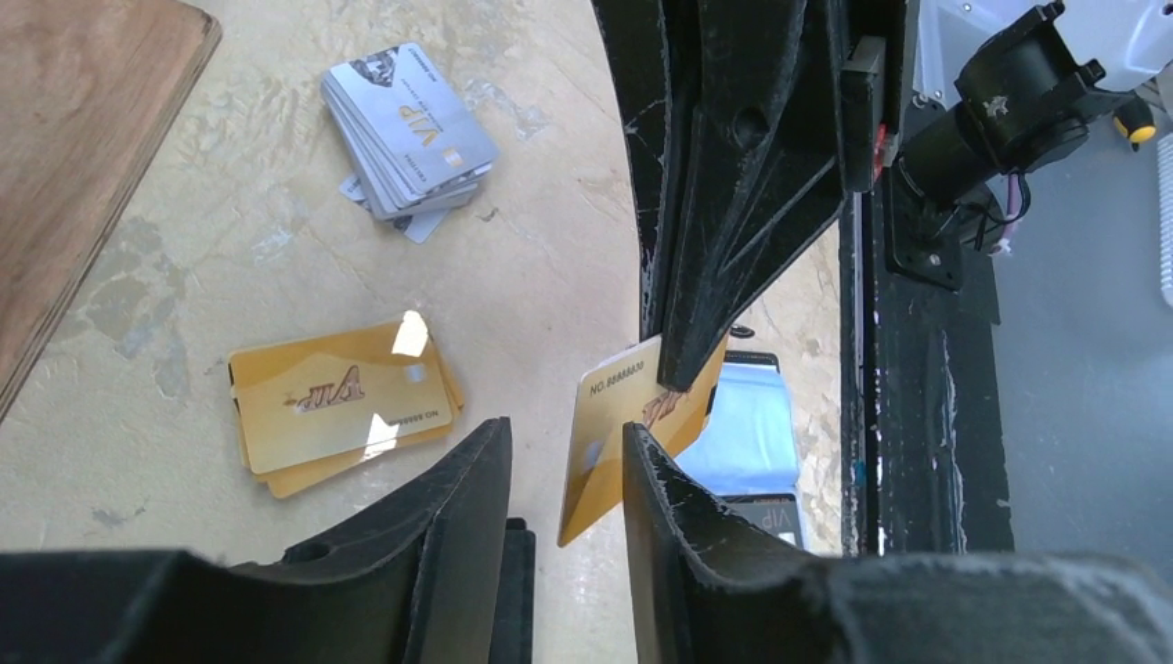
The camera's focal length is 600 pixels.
**Exceeds 10 cm in width: the gold credit card at [335, 393]?**
Nope

